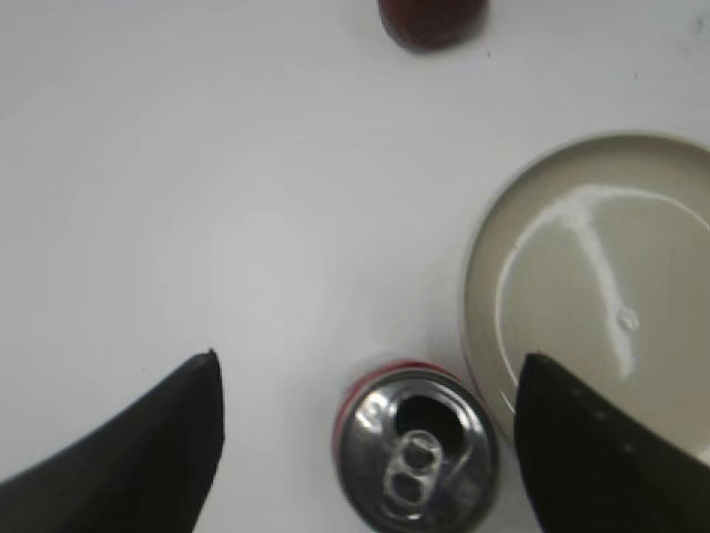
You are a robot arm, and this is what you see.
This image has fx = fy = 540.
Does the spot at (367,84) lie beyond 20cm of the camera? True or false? True.
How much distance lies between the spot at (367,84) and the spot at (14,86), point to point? 22.8cm.
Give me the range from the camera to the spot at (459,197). 34.6cm.
